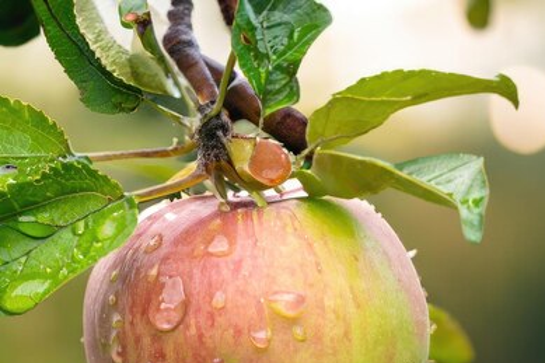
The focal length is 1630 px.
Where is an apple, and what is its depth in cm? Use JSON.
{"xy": [258, 348], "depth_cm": 32.6}
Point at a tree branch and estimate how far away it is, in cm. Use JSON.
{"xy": [252, 110], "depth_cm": 34.9}
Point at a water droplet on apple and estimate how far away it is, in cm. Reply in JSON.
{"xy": [170, 306], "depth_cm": 32.8}
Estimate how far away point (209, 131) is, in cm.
34.0
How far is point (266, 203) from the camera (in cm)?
34.0
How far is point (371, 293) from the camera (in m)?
0.336
